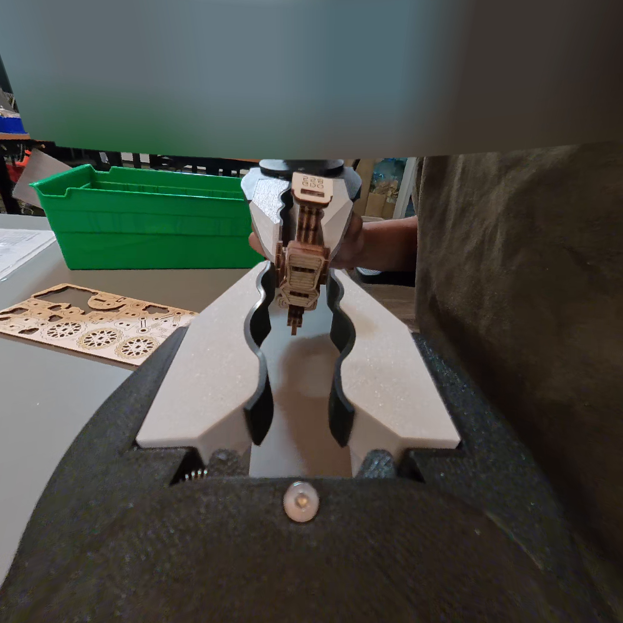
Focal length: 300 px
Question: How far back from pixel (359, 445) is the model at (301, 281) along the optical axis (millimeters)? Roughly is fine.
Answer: The model at (301, 281) is farther by 59 millimetres.

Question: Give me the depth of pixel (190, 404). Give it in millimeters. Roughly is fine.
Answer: Around 71 millimetres.

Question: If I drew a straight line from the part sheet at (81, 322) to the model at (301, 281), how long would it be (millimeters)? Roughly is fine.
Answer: Around 258 millimetres, point to point.

